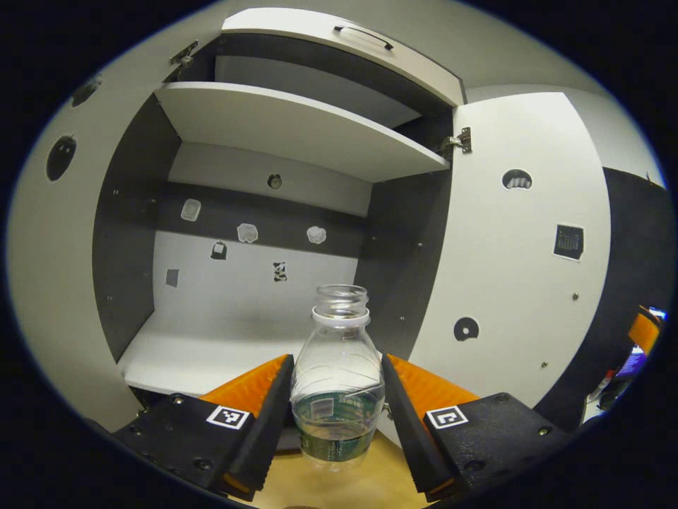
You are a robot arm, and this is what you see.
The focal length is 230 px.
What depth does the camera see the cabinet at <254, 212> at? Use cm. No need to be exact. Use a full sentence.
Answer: The distance between the lens and the cabinet at <254, 212> is 43 cm.
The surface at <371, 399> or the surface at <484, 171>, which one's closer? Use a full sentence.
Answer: The nearer to the camera, of the surface at <484, 171> and the surface at <371, 399>, is the surface at <371, 399>.
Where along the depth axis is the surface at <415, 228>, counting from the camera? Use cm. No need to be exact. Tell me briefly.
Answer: The camera depth at the surface at <415, 228> is 39 cm.
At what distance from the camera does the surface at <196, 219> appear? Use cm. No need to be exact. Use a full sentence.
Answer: From the viewpoint of this photo, the surface at <196, 219> is 38 cm away.
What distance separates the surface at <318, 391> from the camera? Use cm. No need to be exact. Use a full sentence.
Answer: Seen from the camera, the surface at <318, 391> lies at a depth of 11 cm.
